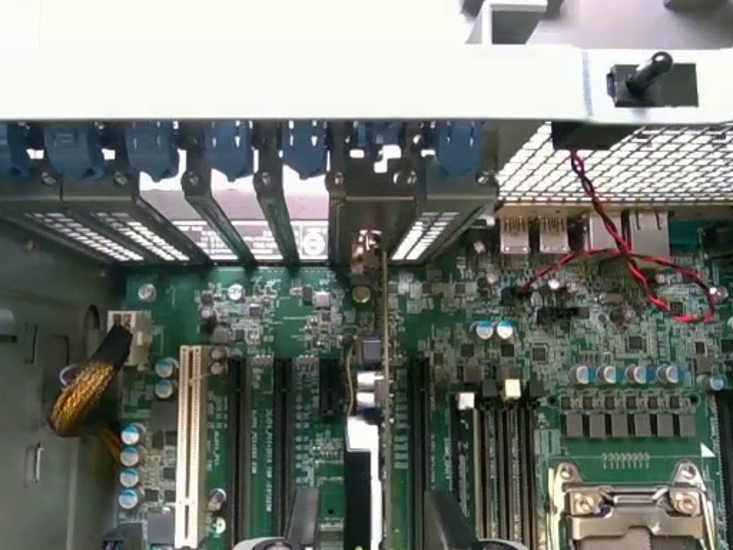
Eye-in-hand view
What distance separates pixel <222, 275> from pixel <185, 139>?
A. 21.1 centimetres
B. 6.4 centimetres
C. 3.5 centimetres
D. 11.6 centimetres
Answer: D
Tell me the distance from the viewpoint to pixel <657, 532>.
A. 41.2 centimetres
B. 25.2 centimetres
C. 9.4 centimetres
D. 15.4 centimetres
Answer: B
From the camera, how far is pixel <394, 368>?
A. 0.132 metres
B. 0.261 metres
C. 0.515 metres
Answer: B
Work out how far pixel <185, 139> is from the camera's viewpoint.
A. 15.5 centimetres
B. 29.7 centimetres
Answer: A
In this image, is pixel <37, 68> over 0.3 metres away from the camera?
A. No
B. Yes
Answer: A
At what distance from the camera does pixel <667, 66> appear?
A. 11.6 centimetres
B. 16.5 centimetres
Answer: A
